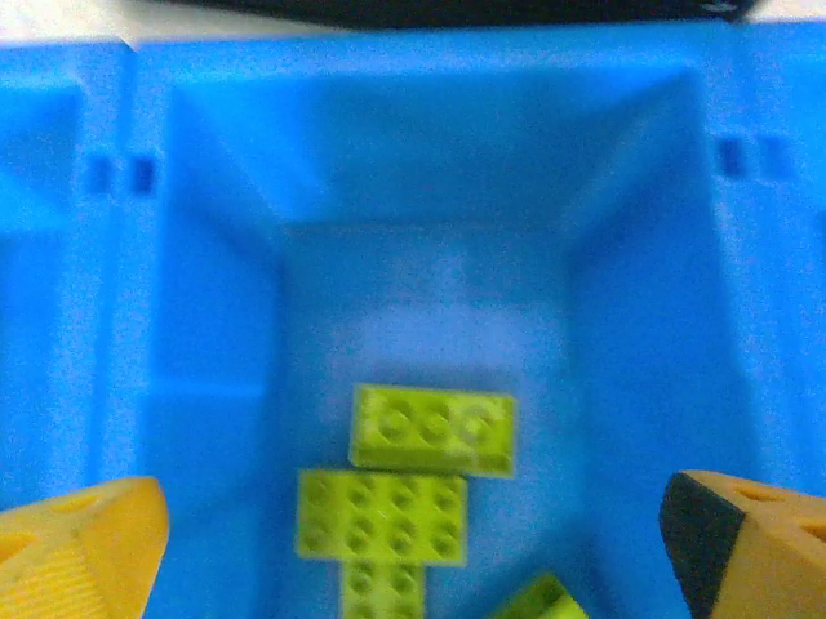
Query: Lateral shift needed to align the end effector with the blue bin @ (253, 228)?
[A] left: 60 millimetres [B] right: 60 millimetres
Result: A
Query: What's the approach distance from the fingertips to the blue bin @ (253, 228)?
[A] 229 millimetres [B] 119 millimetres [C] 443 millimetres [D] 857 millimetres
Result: B
